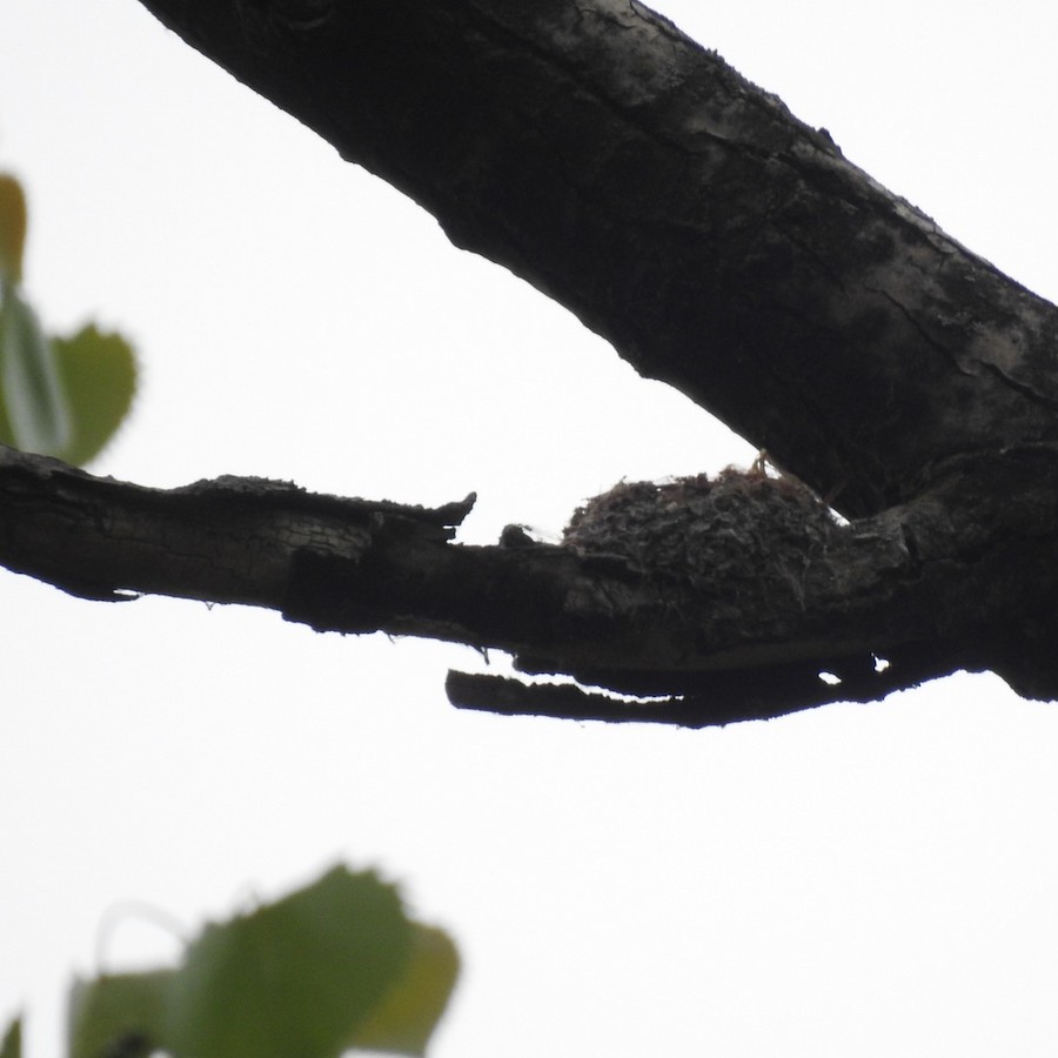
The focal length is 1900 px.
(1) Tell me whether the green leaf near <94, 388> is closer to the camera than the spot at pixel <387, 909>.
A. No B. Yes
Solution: A
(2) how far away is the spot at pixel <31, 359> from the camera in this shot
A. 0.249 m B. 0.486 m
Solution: B
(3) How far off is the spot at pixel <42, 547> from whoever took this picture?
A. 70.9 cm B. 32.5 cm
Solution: A
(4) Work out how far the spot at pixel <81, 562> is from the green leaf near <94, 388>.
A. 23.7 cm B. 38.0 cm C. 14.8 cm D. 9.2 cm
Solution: A
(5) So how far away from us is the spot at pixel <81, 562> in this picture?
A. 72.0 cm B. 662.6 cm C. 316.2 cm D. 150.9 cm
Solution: A
